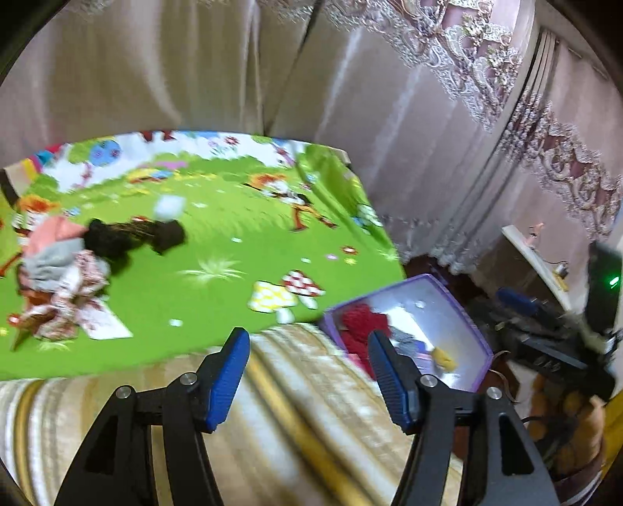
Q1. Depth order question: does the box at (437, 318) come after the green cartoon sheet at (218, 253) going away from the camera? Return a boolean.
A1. true

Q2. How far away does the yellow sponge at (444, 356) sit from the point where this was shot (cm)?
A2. 42.8 cm

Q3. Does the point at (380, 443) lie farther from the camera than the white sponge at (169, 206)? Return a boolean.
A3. false

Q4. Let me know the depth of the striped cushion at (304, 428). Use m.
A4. 0.139 m

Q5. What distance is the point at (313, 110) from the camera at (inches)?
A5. 25.2 in

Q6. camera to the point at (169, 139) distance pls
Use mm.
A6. 534 mm

